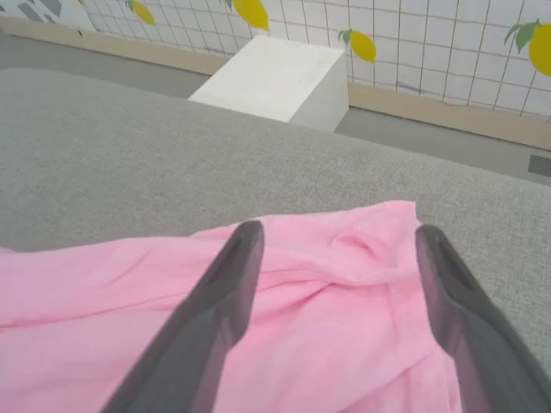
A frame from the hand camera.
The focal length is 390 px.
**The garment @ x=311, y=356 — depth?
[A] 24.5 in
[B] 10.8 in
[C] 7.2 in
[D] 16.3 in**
C

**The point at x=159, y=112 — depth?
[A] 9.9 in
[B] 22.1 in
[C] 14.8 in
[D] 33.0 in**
C

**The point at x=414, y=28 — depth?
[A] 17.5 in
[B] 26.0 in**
B

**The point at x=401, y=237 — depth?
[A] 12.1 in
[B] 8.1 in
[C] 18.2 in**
B

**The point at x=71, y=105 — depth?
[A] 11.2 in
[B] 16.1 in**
B

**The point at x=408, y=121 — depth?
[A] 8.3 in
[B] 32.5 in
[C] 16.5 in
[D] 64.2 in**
B

